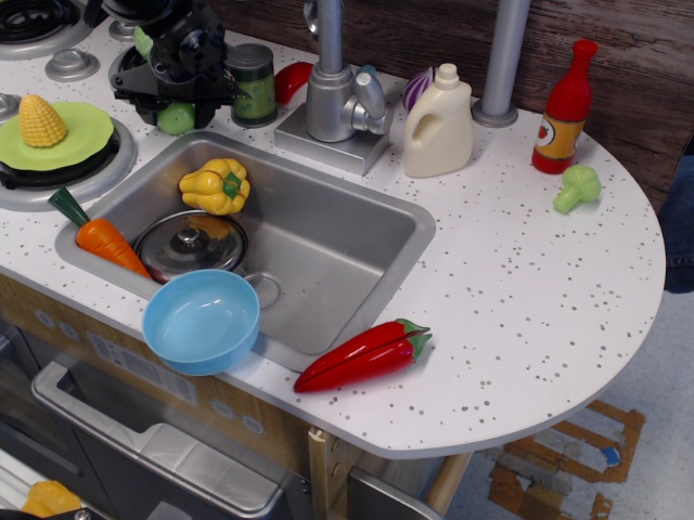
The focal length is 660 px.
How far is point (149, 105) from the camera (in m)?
0.561
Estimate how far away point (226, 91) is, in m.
0.562
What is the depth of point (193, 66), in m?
0.481
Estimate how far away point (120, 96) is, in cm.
56.0
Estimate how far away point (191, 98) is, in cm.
55.4
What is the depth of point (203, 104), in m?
0.574
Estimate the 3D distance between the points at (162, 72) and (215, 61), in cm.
4.2
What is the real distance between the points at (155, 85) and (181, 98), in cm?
2.3
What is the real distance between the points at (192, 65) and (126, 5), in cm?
11.1
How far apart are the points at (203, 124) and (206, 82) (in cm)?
5.5
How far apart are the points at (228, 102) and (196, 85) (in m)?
0.035
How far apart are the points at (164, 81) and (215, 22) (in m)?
0.061
